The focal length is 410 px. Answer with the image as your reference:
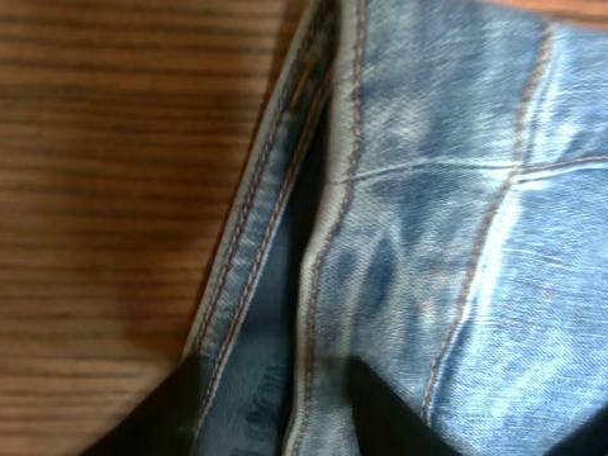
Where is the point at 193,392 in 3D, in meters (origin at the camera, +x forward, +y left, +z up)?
(0.076, 0.021, -0.031)

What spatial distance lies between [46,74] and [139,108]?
1.8 cm

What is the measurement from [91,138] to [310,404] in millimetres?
78

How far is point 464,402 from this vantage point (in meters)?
0.108

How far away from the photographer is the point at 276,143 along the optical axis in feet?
0.277

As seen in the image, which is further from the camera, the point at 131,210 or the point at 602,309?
the point at 602,309

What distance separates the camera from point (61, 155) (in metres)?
0.081

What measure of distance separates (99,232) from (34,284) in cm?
1.9

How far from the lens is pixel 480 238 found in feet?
0.314

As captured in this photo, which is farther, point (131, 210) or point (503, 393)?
point (503, 393)

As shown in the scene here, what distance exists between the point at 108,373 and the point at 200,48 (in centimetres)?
7.6

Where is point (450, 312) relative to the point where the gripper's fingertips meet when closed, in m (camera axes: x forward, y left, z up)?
(0.005, -0.041, 0.014)

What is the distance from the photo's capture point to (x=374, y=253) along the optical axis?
0.092 m

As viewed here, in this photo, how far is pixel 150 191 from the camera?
8.5 cm

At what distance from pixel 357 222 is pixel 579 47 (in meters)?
0.058

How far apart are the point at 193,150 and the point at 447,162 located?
5.4 cm

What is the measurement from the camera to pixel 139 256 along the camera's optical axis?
0.089 meters

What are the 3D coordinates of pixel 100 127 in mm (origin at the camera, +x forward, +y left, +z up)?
(80, 41, 20)

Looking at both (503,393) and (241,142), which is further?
(503,393)

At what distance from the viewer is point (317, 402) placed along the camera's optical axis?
10.0 cm

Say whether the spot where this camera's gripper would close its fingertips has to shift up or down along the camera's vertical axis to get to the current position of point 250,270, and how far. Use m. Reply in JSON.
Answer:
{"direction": "up", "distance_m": 0.025}

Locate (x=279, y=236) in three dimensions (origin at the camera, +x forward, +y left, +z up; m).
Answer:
(0.089, 0.005, -0.002)

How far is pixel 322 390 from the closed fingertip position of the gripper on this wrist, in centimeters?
1.3

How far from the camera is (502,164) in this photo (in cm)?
9.1

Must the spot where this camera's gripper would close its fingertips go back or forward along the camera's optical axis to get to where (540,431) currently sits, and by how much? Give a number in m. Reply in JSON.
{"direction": "forward", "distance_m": 0.020}
